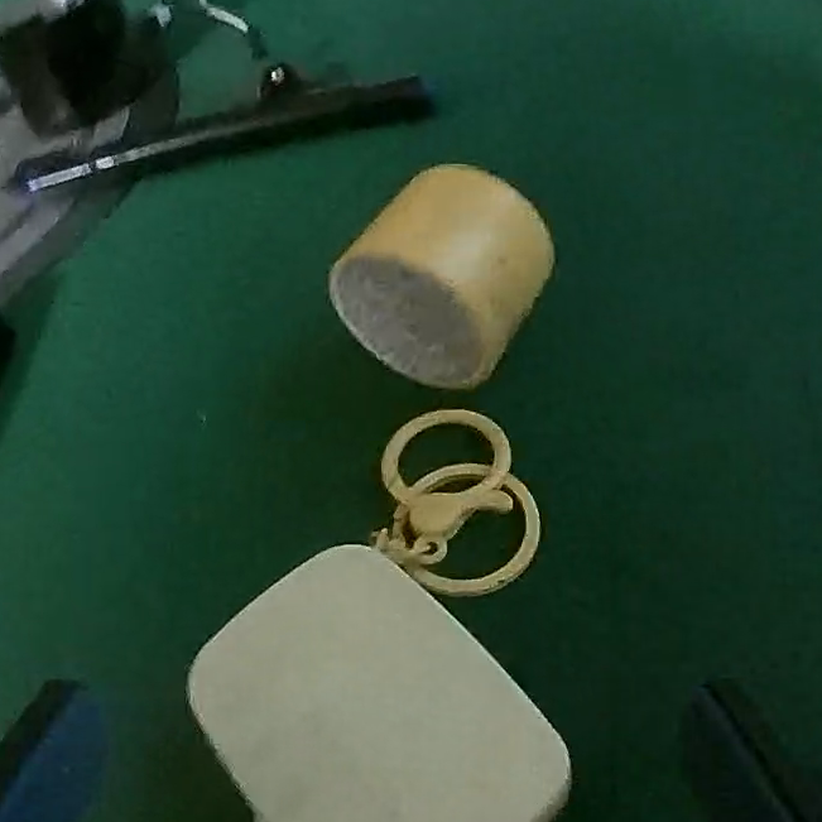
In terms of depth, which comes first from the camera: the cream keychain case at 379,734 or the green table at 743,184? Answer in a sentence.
Depth-wise, of the cream keychain case at 379,734 and the green table at 743,184, the nearer is the cream keychain case.

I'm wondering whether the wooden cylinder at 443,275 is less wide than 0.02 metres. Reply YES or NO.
NO.

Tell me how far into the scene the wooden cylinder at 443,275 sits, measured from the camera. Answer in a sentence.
Relative to the camera, the wooden cylinder at 443,275 sits at a depth of 14.1 centimetres.

